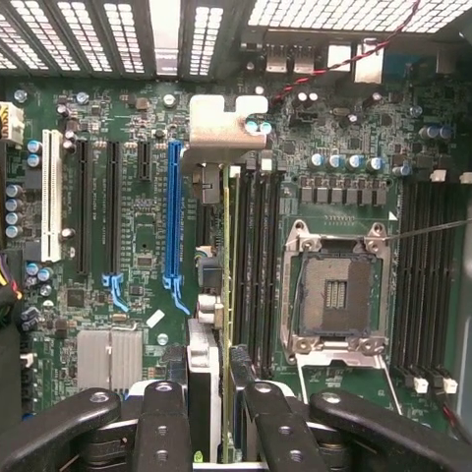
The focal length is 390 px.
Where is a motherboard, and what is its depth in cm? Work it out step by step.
Position in the image: (119, 230)
Edges: (9, 244), (460, 244)
Span in the image = 460 - 9 = 451 px
Actual span: about 32.0 cm
Distance = focal length * actual span / span in the image = 390 * 32.0 / 451 = 27.7 cm
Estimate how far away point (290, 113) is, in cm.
26.6
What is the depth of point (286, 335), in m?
0.274
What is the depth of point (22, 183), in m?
0.265
